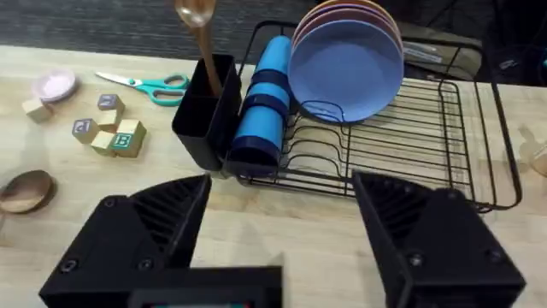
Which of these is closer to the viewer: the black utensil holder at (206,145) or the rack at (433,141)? black utensil holder
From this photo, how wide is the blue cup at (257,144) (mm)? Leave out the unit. 66
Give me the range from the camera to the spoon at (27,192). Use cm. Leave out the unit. 48.5
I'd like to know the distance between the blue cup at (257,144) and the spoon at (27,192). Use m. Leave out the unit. 0.372
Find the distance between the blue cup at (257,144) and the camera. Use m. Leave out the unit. 0.432
